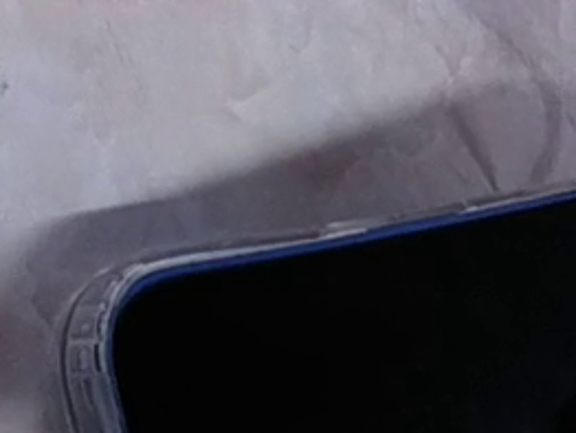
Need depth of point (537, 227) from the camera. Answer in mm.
About 132 millimeters.
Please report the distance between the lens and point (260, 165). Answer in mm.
144 millimeters or so.
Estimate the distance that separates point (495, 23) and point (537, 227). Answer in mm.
Roughly 116 millimeters.
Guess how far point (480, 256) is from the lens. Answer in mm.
The depth is 127 millimeters.
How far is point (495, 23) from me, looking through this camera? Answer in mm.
Its depth is about 229 millimeters.
